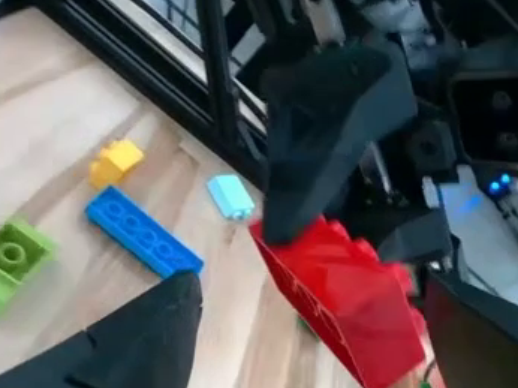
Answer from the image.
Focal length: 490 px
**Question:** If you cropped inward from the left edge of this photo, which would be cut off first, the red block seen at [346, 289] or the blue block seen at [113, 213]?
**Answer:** the blue block

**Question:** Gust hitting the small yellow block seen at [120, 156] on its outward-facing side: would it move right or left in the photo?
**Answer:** right

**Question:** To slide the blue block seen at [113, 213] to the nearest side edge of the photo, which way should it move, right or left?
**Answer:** left

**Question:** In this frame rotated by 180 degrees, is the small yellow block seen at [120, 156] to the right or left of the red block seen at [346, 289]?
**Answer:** right

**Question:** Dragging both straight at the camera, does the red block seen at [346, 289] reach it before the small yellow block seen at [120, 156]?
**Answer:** yes

